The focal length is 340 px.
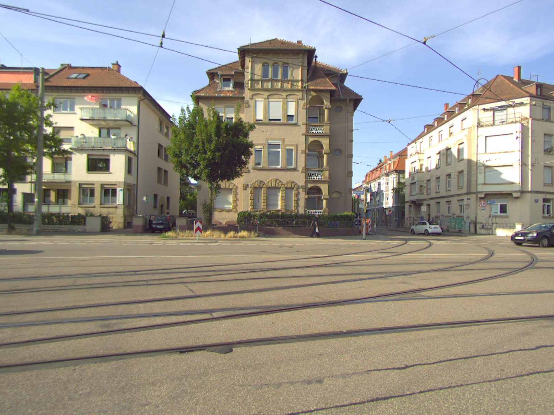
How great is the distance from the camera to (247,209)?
2710 cm

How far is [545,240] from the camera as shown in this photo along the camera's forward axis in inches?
826

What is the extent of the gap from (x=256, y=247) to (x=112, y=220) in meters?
21.1

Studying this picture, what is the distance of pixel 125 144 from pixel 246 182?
12.6 metres

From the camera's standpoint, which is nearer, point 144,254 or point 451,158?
point 144,254

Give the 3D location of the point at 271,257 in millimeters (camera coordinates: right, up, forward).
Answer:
(-198, -1593, 11367)

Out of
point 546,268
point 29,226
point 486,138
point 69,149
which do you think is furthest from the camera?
point 486,138

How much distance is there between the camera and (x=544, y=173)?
128ft

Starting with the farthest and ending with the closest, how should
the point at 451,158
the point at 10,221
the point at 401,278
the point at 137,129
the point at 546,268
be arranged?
1. the point at 451,158
2. the point at 137,129
3. the point at 10,221
4. the point at 546,268
5. the point at 401,278

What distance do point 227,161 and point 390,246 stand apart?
1149 centimetres

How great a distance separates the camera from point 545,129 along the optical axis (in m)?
38.8

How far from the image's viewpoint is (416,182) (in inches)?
2159

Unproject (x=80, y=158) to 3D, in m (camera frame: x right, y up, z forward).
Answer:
(-17.80, 4.29, 30.05)

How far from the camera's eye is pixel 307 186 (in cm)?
3275

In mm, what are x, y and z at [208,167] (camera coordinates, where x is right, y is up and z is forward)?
(-4523, 2555, 22213)

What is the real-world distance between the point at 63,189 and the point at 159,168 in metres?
11.0

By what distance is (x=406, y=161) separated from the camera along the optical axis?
203ft

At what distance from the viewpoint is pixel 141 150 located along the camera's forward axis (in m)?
34.2

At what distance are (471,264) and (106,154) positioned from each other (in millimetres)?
29648

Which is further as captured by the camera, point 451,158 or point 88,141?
point 451,158

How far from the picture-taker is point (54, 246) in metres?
12.5

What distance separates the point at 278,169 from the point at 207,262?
70.2 feet

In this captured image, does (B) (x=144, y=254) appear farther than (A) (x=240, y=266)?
Yes
